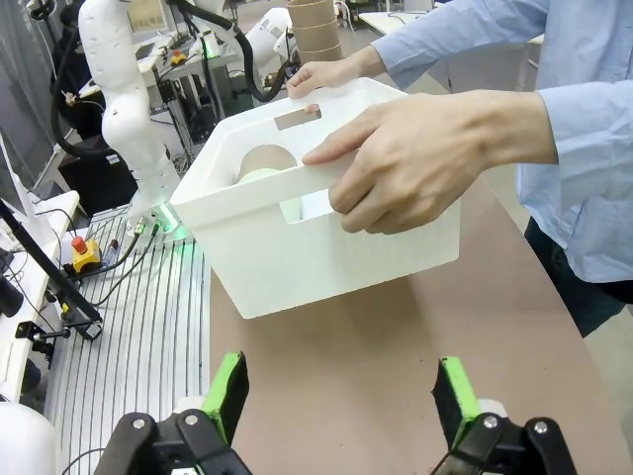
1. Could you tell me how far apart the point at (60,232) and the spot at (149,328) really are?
The distance is about 45.8 cm.
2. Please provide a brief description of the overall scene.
A person in a light blue shirt holds a white plastic bin over a brown work surface in what appears to be a laboratory or workshop. A white robotic arm stands to the left beside a ribbed metal surface, and two black gripper fingers with green pads are visible at the bottom of the view.
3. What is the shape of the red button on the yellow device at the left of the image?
Round
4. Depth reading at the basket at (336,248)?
37.0 cm, roughly.
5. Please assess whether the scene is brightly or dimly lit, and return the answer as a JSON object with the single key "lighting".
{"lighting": "bright"}
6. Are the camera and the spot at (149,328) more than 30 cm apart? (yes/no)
yes
